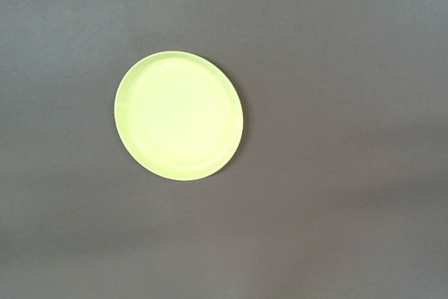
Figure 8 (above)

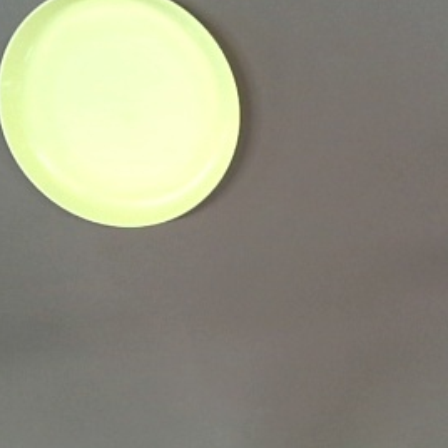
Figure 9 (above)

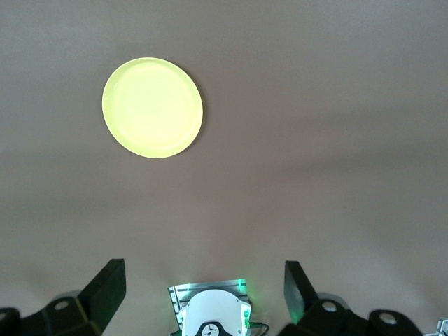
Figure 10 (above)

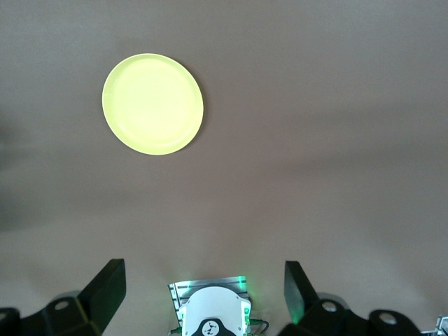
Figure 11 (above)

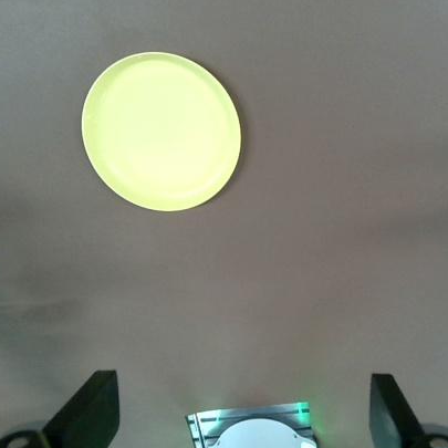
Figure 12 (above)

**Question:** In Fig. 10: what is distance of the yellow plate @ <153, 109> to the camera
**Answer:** 50.9 cm

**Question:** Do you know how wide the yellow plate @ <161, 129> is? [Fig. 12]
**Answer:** 18.4 cm

